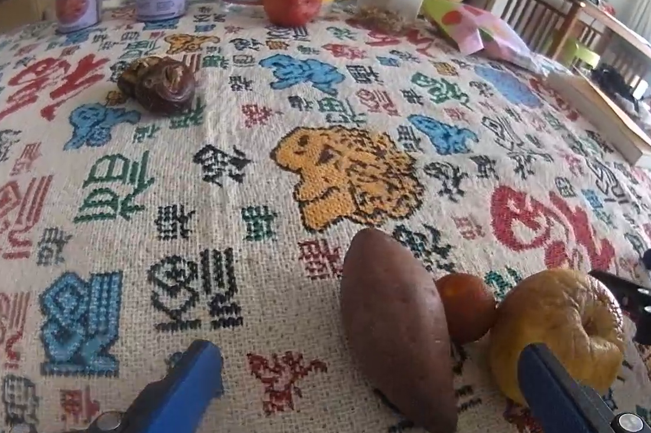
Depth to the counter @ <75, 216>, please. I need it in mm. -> 143 mm or so.
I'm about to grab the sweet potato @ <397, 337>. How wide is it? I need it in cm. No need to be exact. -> My estimate is 4 cm.
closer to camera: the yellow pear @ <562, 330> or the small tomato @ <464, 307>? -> Pretty sure it's the yellow pear.
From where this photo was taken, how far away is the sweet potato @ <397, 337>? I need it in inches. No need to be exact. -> It's 5 in away.
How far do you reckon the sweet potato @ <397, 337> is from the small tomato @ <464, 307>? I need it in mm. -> I get 40 mm.
